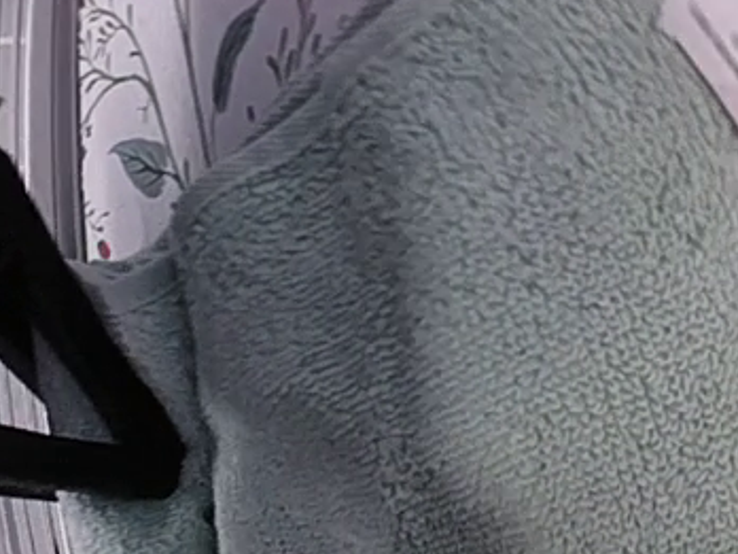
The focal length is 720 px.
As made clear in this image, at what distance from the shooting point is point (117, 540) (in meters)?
0.14

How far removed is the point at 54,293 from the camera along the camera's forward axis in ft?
0.45

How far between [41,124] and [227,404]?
0.16 m

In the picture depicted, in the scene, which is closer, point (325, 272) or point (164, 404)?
point (325, 272)

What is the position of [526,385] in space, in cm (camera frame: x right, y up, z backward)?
(2.2, -1.5, -10.0)

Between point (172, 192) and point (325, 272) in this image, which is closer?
point (325, 272)

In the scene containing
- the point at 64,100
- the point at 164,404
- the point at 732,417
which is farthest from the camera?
the point at 64,100

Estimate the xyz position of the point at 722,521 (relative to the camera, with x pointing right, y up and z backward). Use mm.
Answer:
(45, -32, -81)

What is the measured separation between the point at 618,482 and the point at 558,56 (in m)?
0.06

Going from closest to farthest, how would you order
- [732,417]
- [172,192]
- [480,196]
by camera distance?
1. [732,417]
2. [480,196]
3. [172,192]

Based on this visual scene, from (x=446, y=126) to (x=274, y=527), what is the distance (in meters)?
0.08

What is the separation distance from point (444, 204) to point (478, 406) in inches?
1.20

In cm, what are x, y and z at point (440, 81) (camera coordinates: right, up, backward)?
(1.1, 3.0, -10.9)

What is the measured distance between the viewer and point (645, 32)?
0.09 meters

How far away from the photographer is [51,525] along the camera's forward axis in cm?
24.5

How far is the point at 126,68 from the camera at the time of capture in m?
0.19

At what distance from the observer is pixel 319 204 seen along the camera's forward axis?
0.12m

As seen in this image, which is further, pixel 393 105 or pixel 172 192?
pixel 172 192

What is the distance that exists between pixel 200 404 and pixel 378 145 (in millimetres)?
71

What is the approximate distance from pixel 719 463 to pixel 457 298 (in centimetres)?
4.5

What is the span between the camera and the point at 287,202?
0.424 ft

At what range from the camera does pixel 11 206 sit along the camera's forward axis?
130mm

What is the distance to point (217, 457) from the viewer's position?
0.15 metres
